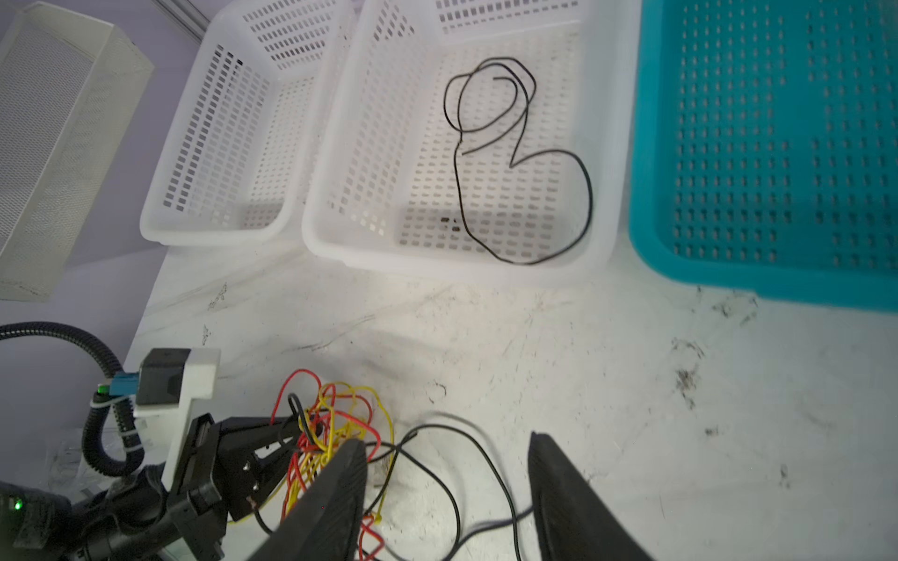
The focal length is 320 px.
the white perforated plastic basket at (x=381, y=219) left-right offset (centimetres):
left: 6.7
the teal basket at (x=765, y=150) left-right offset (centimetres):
right: 27.5
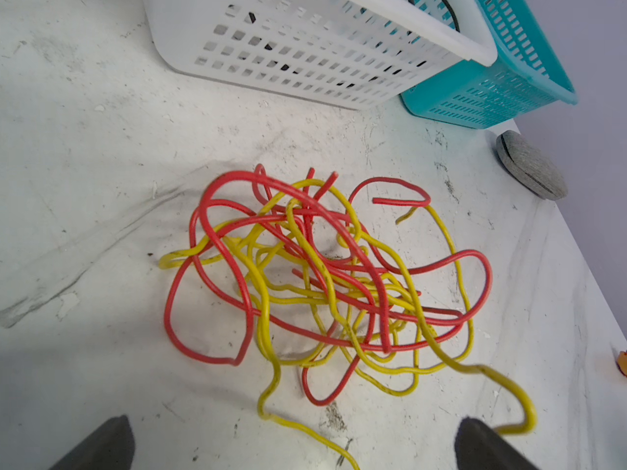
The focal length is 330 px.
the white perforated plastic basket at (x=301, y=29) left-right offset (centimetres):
right: 0.5
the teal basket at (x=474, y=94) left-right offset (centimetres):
right: 18.7
